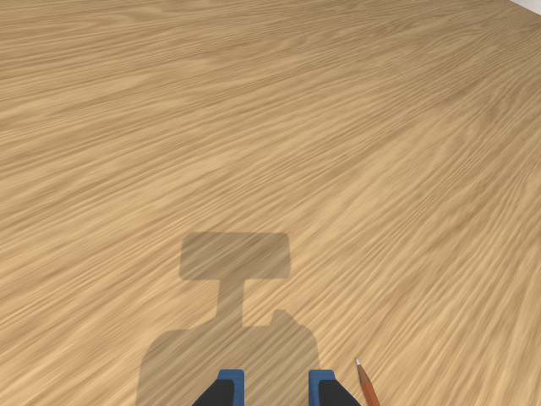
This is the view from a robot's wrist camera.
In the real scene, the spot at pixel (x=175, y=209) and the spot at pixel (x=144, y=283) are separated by 6.3 cm, point to point.
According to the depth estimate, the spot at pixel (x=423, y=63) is 52.5 cm from the camera.
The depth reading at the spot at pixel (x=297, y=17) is 53.2 cm.
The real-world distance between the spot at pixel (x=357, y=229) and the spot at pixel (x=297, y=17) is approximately 40.0 cm.
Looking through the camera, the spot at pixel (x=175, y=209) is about 26.2 cm away.
